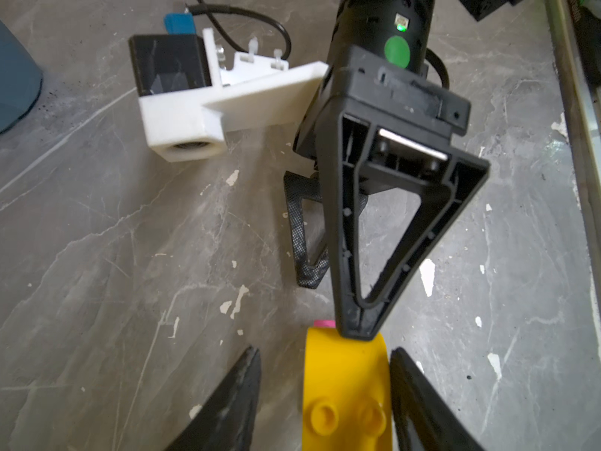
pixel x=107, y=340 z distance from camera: 0.203 meters
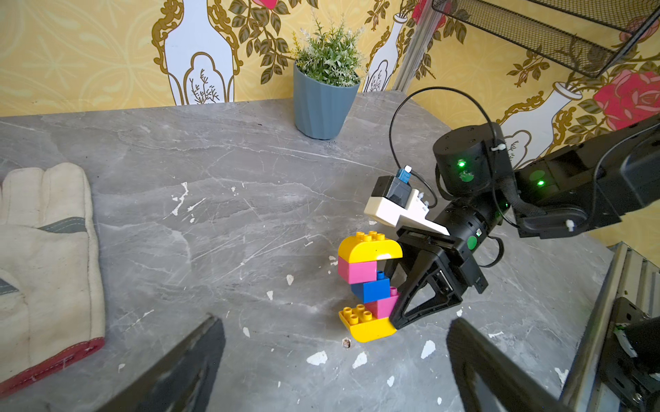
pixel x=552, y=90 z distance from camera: 0.581 meters
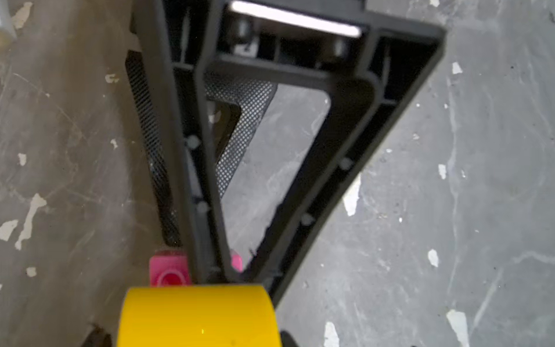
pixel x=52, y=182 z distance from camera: 0.163 meters
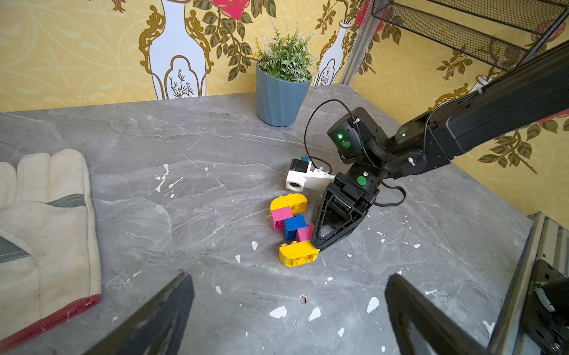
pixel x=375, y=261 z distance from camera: 0.332 meters
